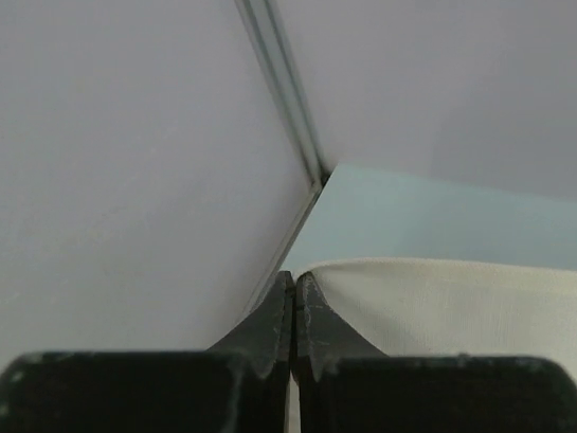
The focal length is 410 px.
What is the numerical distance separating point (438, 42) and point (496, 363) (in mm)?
450

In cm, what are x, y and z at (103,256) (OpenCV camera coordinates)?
(-17.1, 3.7, 38.5)

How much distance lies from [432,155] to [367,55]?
0.157 metres

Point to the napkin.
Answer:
(466,303)

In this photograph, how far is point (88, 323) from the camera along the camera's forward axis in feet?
1.260

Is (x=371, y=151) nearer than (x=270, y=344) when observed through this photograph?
No

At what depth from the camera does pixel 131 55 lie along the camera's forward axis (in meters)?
0.371

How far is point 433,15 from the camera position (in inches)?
15.74

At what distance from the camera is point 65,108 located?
330 millimetres

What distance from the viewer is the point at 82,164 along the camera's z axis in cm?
35.2

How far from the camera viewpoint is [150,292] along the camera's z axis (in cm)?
44.2

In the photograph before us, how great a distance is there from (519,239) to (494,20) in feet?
0.803

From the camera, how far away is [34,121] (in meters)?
0.313

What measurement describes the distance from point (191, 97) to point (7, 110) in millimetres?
179

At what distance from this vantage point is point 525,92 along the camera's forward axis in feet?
1.360

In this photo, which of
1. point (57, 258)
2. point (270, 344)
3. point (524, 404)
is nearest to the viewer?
point (524, 404)

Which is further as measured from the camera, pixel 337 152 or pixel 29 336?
pixel 337 152

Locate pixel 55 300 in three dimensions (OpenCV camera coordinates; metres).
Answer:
(-0.198, 0.071, 0.353)
